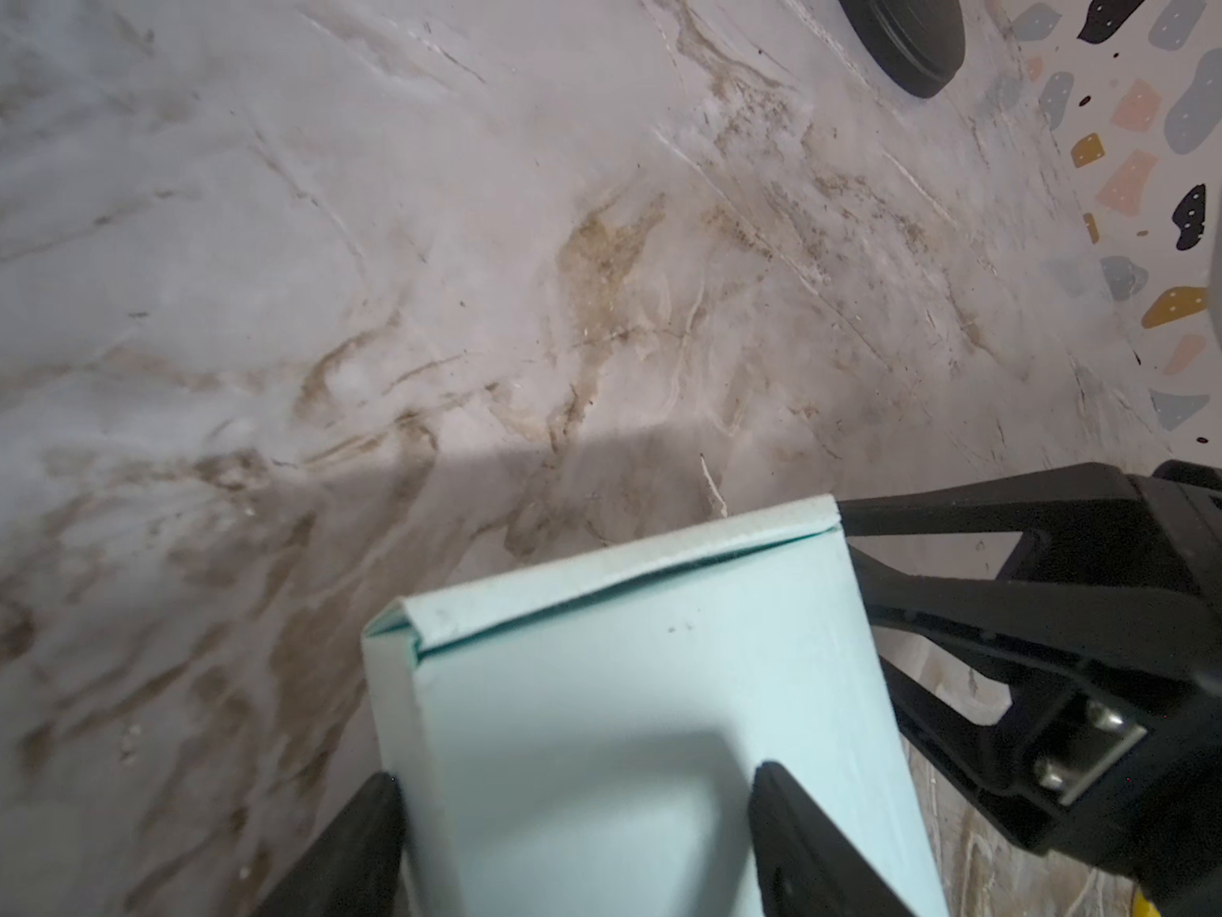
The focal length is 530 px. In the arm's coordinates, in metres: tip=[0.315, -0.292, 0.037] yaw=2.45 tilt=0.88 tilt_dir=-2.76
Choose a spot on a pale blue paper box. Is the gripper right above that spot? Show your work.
Pale blue paper box: pixel (587, 694)
Spot straight below the gripper: (569, 808)
Offset right in the image ≈ -0.006 m (as if seen from straight overhead; perspective puts the point's pixel right of the landing spot)
Offset up in the image ≈ 0.018 m
Image right, in the arm's axes = (cos(yaw), sin(yaw)) = (cos(2.45), sin(2.45)) = (-0.770, 0.638)
Image up, in the arm's axes = (-sin(yaw), cos(yaw)) = (-0.638, -0.770)
Move = offset right * image right + offset up * image up = -0.006 * (-0.770, 0.638) + 0.018 * (-0.638, -0.770) = (-0.007, -0.018) m
Target = tip + move = (0.315, -0.292) + (-0.007, -0.018) = (0.308, -0.310) m
Distance to move = sqrt((-0.007)^2 + (-0.018)^2) = 0.019 m
Lined up (within 0.02 m)? 0.019 < 0.02, so yes
